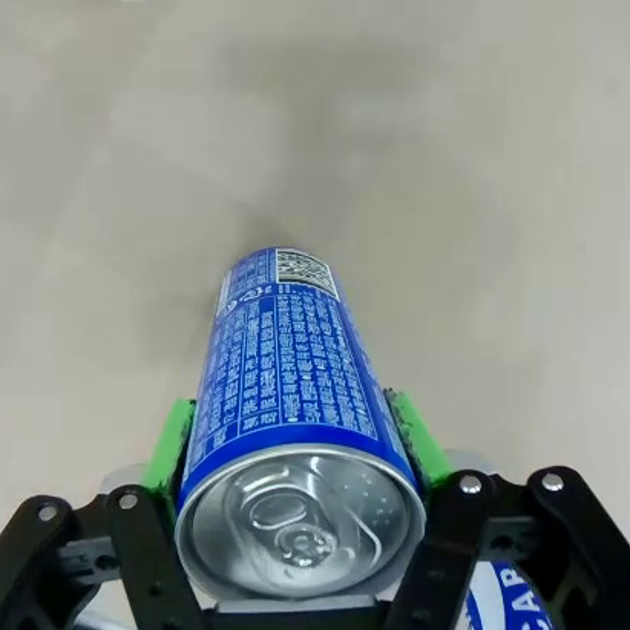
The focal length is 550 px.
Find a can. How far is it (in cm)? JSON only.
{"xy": [301, 505], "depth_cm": 9.8}
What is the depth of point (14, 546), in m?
0.083
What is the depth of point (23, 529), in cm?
8.8
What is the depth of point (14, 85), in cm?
20.0
